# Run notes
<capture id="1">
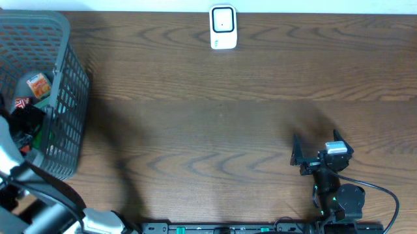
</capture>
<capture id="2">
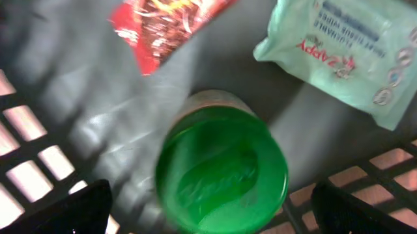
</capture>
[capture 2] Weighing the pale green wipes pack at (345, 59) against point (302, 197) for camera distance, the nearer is the pale green wipes pack at (345, 59).
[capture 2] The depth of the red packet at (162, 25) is 0.142m.
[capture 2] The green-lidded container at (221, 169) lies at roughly 0.101m from the camera.
